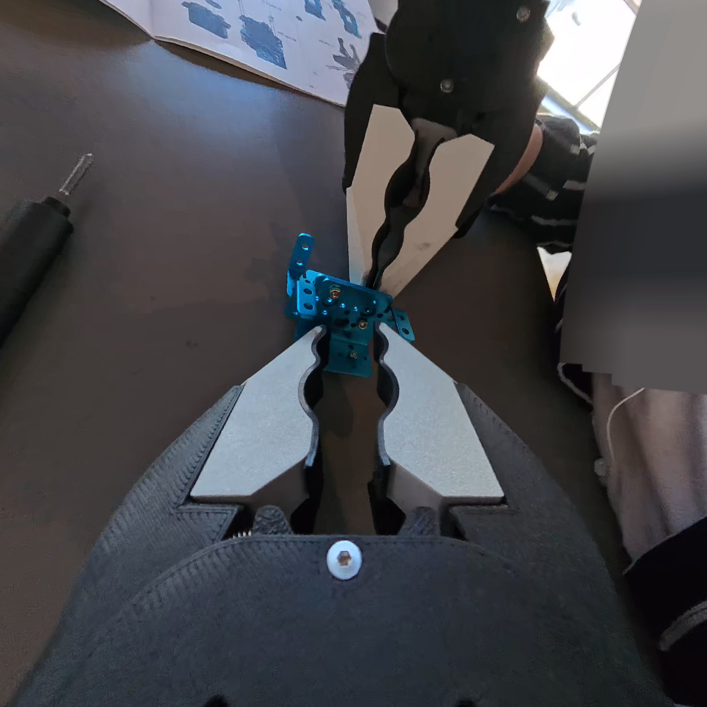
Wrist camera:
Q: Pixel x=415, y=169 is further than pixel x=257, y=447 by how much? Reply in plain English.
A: Pixel x=415, y=169 is more remote from the camera than pixel x=257, y=447 by 4.0 inches.
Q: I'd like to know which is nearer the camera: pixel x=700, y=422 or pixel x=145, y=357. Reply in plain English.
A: Between pixel x=700, y=422 and pixel x=145, y=357, the lens is nearest to pixel x=145, y=357.
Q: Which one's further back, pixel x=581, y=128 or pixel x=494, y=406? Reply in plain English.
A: Given pixel x=581, y=128 and pixel x=494, y=406, the farther one from the lens is pixel x=581, y=128.
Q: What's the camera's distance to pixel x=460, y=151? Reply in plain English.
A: From the viewpoint of this photo, pixel x=460, y=151 is 5.7 inches away.
